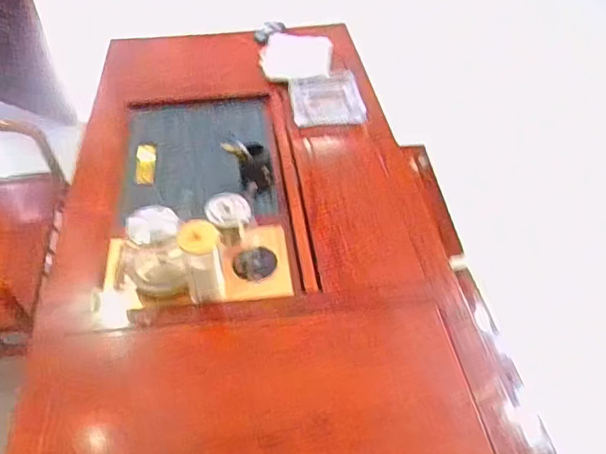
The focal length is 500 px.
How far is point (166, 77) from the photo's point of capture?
1816 mm

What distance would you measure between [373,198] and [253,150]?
11.40 inches

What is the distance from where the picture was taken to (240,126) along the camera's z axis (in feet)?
4.48

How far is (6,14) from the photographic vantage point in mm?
2340

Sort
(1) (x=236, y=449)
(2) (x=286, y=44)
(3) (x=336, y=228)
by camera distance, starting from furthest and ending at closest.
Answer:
(2) (x=286, y=44) > (3) (x=336, y=228) > (1) (x=236, y=449)

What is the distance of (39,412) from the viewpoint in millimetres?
741

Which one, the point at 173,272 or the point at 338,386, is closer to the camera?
the point at 338,386

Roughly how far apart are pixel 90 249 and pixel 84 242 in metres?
0.02

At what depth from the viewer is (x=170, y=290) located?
0.93 meters

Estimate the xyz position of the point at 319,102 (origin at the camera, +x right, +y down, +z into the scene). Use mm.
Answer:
(44, -347, 1387)

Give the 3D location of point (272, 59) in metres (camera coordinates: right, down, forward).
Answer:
(-0.094, -0.505, 1.490)

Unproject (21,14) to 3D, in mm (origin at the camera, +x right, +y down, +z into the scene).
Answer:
(-1354, -1028, 2296)

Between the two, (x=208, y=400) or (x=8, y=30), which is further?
(x=8, y=30)

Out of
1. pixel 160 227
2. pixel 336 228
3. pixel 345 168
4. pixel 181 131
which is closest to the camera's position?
pixel 160 227

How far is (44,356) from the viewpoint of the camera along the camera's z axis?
2.606ft

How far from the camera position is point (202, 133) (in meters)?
1.36

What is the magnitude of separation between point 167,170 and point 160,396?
0.63 m

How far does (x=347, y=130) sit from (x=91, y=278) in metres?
0.74

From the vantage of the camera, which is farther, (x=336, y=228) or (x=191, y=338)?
(x=336, y=228)

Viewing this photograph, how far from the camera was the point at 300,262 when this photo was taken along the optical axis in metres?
1.00

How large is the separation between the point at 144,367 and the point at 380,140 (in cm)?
78.7

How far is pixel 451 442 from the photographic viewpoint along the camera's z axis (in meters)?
0.79

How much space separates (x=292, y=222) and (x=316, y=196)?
9.1 centimetres
